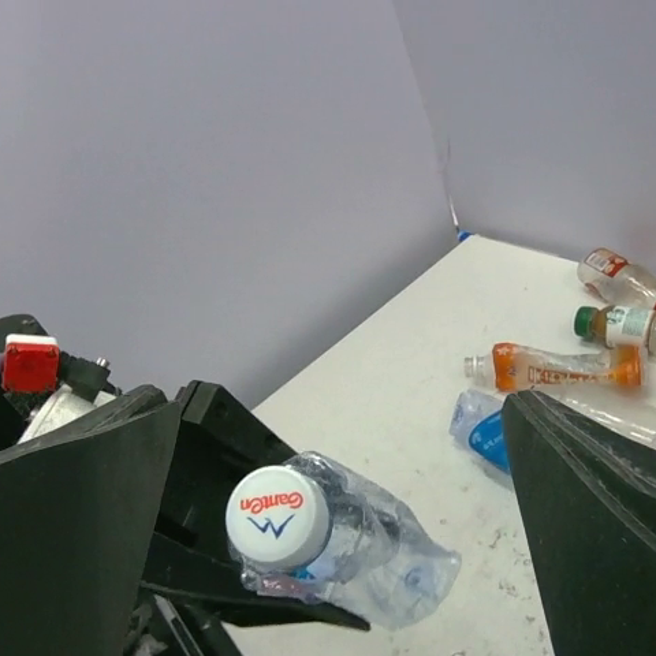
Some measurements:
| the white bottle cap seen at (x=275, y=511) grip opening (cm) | 3 |
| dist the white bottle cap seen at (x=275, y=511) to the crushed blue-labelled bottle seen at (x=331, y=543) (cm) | 3 |
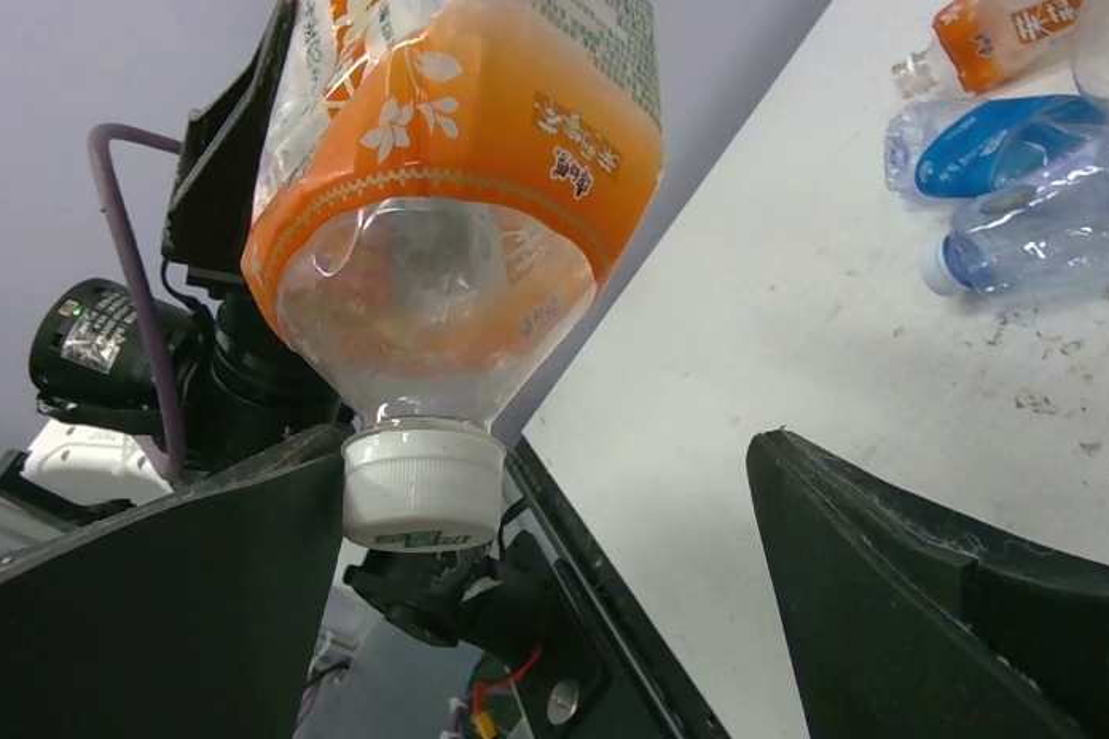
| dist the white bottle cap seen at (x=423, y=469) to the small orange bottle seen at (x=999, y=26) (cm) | 49 |
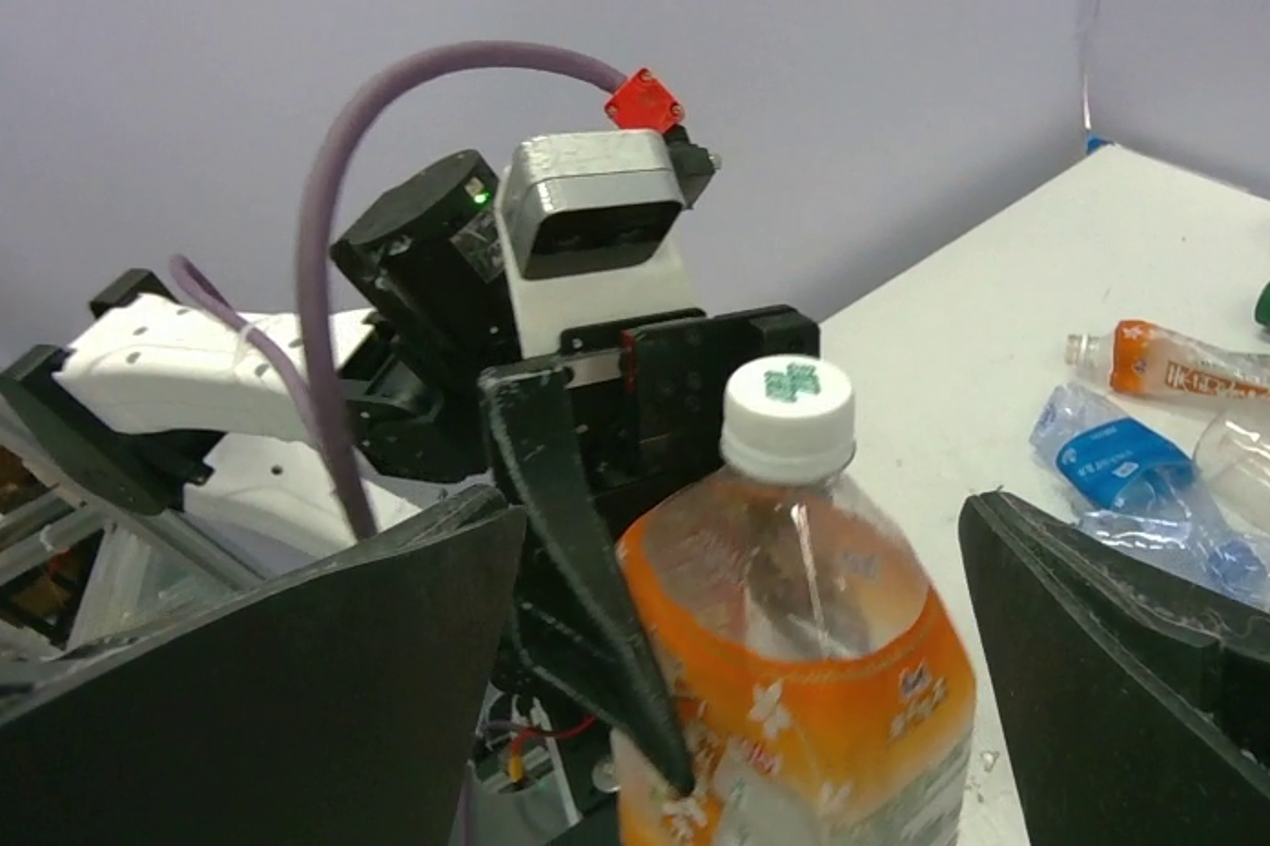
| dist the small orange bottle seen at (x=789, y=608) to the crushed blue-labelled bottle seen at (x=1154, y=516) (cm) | 44 |
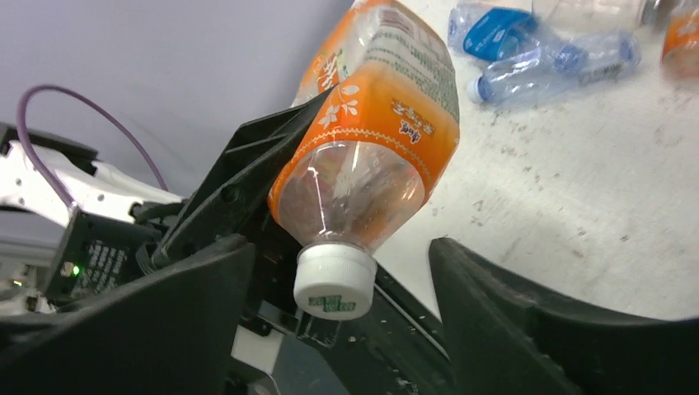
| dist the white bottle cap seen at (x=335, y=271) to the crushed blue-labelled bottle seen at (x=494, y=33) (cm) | 47 |
